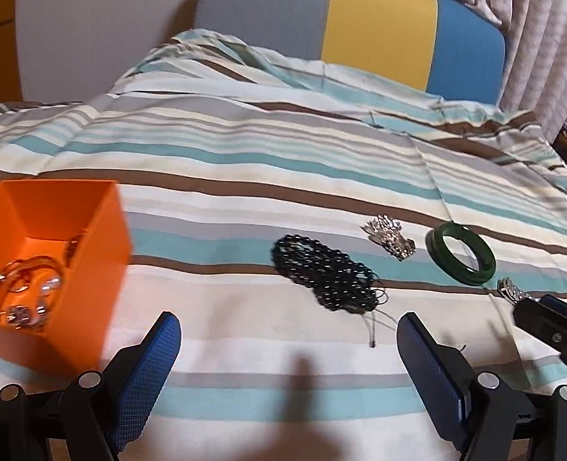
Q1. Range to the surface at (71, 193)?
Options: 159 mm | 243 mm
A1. 159 mm

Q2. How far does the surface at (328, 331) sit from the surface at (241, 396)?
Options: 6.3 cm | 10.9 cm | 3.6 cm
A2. 6.3 cm

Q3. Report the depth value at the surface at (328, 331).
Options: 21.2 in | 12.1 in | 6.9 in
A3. 6.9 in

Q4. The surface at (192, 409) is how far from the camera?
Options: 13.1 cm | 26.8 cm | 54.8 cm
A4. 13.1 cm

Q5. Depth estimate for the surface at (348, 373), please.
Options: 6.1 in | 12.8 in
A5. 6.1 in

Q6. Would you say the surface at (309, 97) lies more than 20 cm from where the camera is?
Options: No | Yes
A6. Yes

